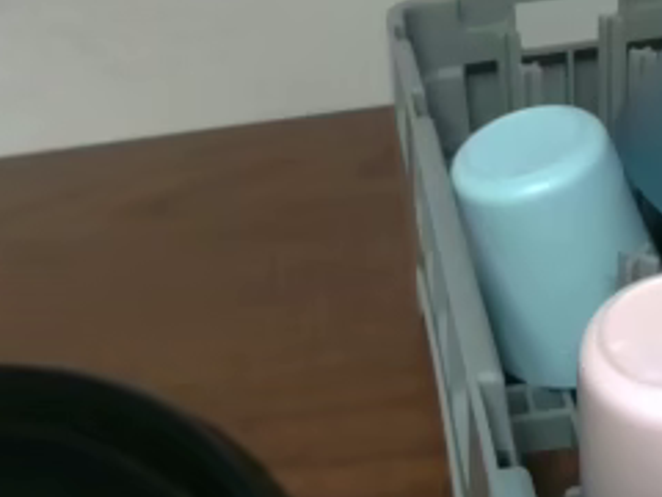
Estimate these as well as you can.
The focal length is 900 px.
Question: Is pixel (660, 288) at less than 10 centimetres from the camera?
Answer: Nope

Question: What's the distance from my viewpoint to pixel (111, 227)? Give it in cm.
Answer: Close to 54 centimetres.

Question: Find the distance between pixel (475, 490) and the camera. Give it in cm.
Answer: The depth is 22 centimetres.

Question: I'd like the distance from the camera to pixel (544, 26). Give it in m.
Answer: Looks like 0.49 metres.

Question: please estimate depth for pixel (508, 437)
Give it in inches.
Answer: Approximately 8 inches.

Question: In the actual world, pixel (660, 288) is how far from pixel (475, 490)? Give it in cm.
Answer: ~7 centimetres

